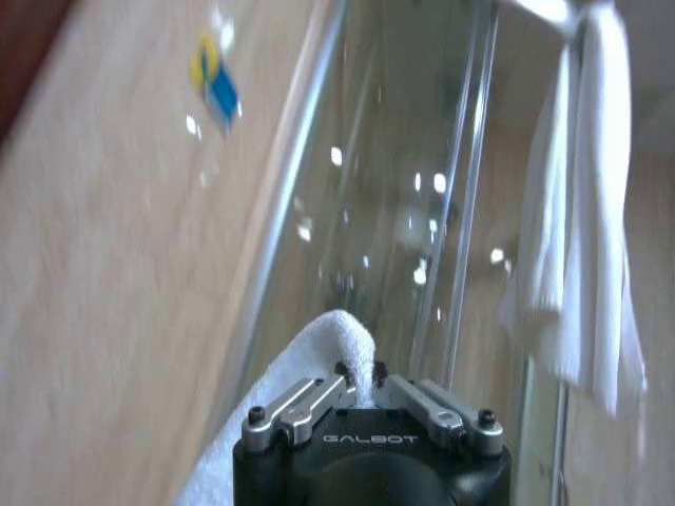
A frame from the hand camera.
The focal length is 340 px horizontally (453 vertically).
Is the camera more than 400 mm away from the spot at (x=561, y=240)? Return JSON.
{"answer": true}
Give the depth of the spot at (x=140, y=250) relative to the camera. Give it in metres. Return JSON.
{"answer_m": 0.442}
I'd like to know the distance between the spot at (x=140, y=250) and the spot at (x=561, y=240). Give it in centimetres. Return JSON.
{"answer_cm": 80.8}
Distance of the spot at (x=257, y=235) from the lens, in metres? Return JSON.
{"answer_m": 0.731}
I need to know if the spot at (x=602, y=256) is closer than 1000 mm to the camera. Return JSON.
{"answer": true}
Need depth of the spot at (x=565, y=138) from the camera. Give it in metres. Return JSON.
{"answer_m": 0.759}
